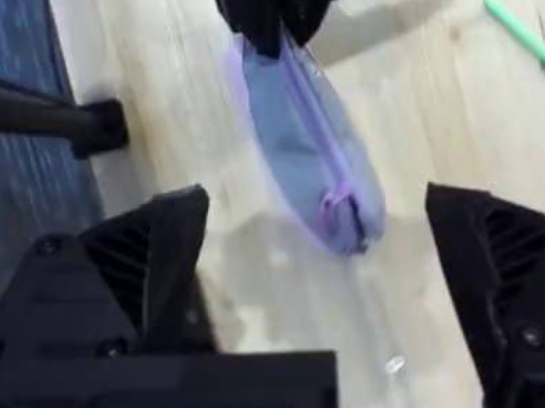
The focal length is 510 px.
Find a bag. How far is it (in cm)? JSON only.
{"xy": [312, 146], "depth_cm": 39.7}
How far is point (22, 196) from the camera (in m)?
1.332
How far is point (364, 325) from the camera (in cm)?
48.3
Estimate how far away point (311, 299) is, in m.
0.482
